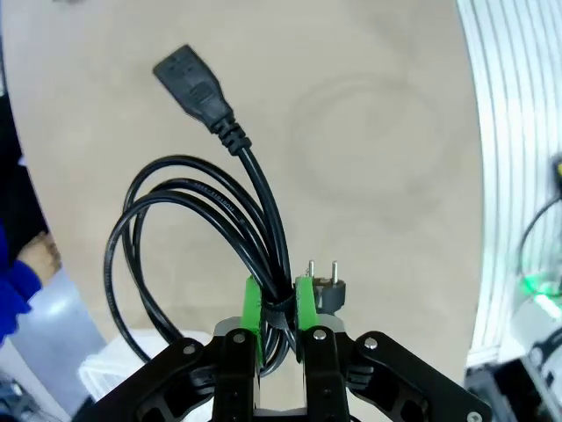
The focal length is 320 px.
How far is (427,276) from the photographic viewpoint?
0.358 meters

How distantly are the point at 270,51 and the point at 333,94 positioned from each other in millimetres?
76

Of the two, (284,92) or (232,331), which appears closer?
(232,331)

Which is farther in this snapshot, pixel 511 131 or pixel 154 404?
pixel 511 131

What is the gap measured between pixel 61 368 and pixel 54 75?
2.771m

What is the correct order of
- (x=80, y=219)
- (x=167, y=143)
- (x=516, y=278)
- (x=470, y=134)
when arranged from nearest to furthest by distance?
(x=470, y=134) < (x=167, y=143) < (x=80, y=219) < (x=516, y=278)

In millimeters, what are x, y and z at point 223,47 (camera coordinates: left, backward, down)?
(58, -292, -173)

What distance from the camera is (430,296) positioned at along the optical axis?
1.208ft

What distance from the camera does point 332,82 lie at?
0.962 feet

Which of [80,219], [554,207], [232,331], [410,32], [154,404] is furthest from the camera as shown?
[554,207]

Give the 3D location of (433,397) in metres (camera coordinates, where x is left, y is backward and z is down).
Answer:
(-0.045, -0.075, 0.053)

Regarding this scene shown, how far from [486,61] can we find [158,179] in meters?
0.502

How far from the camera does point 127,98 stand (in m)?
0.322

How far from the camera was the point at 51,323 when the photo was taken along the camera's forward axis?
1828 millimetres

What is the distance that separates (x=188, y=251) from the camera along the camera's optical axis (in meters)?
0.385

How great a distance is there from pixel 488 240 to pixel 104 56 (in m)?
0.650

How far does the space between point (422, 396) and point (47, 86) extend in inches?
19.37

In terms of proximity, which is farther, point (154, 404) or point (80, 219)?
point (80, 219)

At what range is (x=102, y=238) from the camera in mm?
399

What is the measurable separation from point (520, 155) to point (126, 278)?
65.5 cm

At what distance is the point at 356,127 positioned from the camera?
12.10 inches

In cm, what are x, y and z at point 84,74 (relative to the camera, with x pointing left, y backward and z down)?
(24.2, -31.5, -17.7)

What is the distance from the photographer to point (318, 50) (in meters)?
0.283
